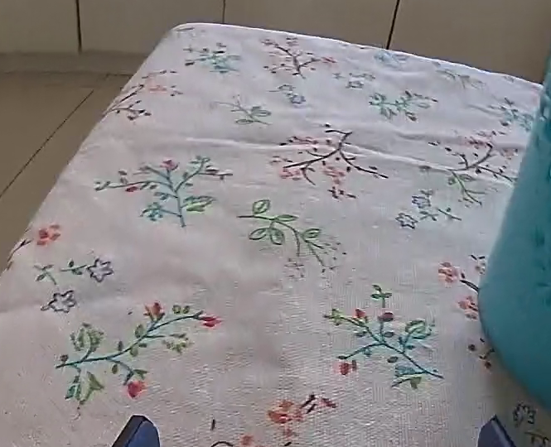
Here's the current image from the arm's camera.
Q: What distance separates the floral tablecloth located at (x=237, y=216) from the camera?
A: Maybe 205 mm.
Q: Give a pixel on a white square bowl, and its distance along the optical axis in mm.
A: No white square bowl in view, so I can't say.
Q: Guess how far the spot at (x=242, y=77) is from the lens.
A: Estimated at 296 mm.
